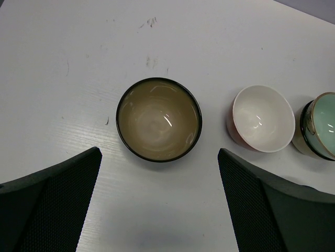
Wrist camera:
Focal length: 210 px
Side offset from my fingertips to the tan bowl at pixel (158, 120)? 0.4 inches left.
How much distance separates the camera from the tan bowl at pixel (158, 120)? 13.4 inches.
